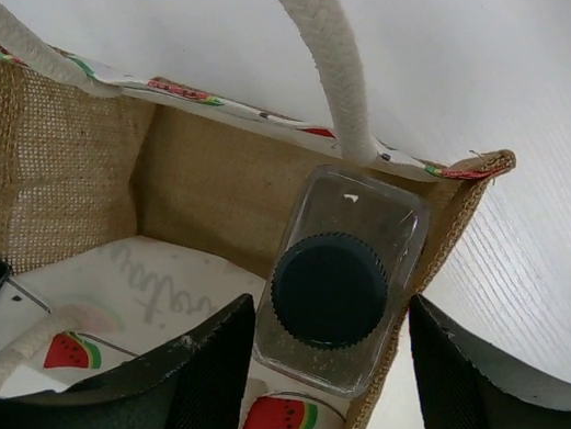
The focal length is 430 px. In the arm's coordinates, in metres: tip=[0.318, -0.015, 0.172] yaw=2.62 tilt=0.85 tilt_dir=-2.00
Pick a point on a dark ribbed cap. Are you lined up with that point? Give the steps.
Dark ribbed cap: pixel (329, 291)
Where the gripper would land if lowered straight down: (330, 300)
Error right in the picture ≈ 0.001 m
Error up in the picture ≈ 0.005 m
Picture right, in the arm's axes = (cos(yaw), sin(yaw)) = (cos(2.62), sin(2.62)) = (-0.867, 0.498)
Picture up, in the arm's axes = (-sin(yaw), cos(yaw)) = (-0.498, -0.867)
Move = error right · picture right + error up · picture up = 0.001 · (-0.867, 0.498) + 0.005 · (-0.498, -0.867) = (-0.003, -0.004) m
New position = tip + move = (0.318, -0.015) + (-0.003, -0.004) = (0.315, -0.019) m
Distance to move = √((-0.003)² + (-0.004)²) = 0.005 m
Lined up (within 0.02 m)? 0.005 < 0.02, so yes
